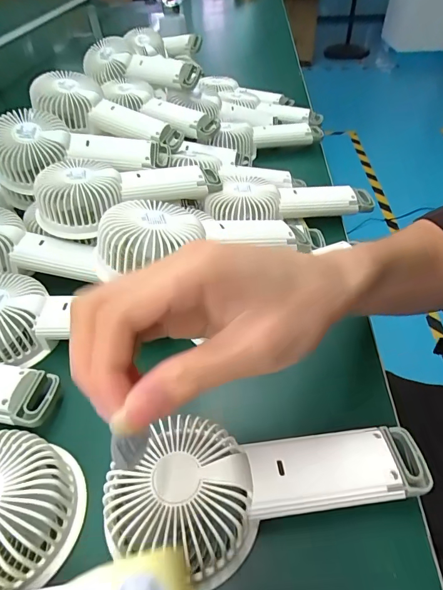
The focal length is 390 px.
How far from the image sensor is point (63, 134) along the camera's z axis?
397 millimetres

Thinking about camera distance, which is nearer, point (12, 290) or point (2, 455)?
point (2, 455)

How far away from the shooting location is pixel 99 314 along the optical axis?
0.163m

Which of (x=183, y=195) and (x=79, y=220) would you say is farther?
(x=183, y=195)

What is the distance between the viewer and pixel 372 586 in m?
0.211

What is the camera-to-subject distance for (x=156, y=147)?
0.428 metres

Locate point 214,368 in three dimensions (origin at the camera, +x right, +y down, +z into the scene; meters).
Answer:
(-0.003, 0.031, 0.161)

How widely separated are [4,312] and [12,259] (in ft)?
0.221

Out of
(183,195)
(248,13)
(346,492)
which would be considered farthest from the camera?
(248,13)

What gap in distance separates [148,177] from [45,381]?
21.8cm

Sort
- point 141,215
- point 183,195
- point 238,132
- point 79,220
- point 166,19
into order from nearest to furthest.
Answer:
point 141,215 → point 79,220 → point 183,195 → point 238,132 → point 166,19

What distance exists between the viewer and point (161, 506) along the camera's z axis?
199 millimetres

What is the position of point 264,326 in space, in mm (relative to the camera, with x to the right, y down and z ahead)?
(19, 14, 169)

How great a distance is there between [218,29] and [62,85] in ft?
3.633

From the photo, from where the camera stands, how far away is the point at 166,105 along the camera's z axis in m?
0.530

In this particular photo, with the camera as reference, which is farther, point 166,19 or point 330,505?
point 166,19

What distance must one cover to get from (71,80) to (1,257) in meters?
0.242

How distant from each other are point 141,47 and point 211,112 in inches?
12.60

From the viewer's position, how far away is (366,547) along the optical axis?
22.0cm

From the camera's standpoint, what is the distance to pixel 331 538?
0.739ft

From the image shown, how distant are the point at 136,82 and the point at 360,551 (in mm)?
575

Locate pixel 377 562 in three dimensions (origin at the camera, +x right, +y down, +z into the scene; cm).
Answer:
(8.7, 14.9, 21.6)

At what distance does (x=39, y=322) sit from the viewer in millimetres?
306
